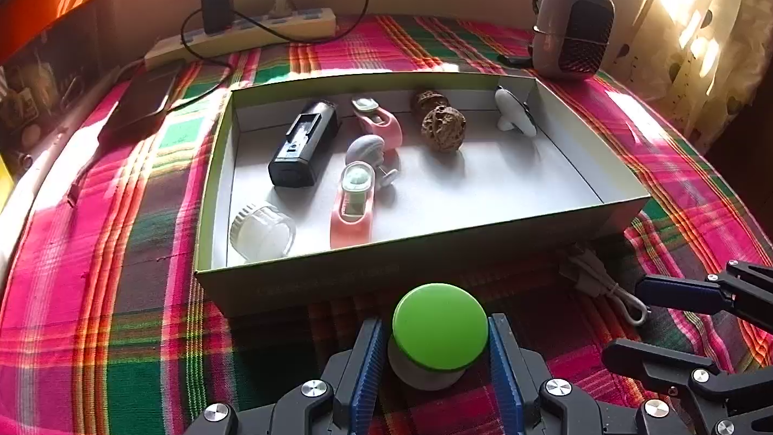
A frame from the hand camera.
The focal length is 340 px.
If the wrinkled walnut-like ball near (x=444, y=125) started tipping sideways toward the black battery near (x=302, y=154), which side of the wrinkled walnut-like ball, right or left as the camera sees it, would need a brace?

left

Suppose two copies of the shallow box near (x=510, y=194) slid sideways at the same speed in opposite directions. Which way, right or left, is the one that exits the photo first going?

right

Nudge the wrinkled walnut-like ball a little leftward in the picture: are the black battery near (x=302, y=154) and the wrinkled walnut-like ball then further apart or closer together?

closer together

